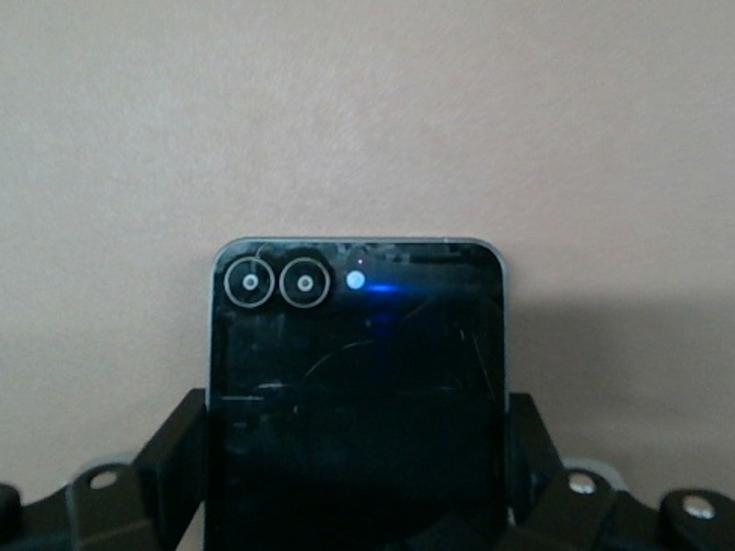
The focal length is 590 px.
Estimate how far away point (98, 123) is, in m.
0.170
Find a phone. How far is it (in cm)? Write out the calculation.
Pixel: (358, 378)
Edges: (207, 400), (507, 400)
Size in pixels = 507 − 207 = 300 px
Real size ≈ 7.3 cm
Depth = focal length × real size ÷ size in pixels = 590 × 7.3 ÷ 300 = 14.4 cm
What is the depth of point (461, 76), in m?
0.170
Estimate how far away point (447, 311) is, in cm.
14.4
